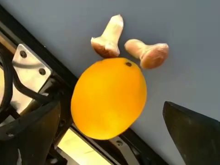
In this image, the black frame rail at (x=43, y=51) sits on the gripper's left.
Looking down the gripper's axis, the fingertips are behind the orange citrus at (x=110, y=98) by 0.01 m.
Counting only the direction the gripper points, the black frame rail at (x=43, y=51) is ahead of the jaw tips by 0.10 m.
